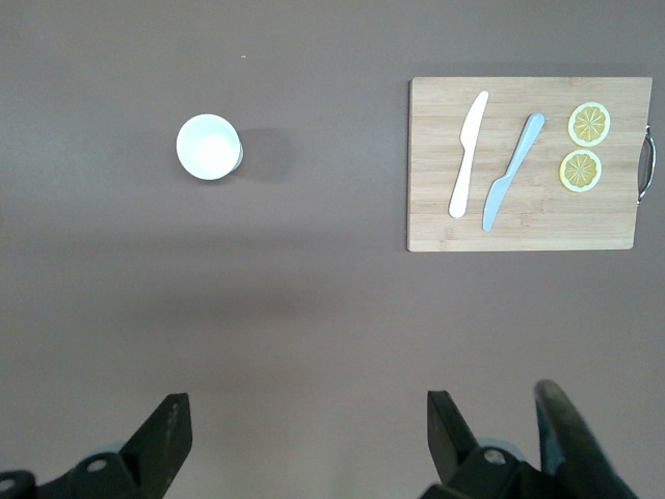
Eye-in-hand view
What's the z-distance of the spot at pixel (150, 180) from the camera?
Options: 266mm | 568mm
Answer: 568mm
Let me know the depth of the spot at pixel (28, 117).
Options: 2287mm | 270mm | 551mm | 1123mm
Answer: 551mm
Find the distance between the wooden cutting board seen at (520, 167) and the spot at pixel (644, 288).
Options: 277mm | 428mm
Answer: 277mm
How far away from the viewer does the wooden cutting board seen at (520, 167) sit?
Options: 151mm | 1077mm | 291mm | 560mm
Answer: 560mm
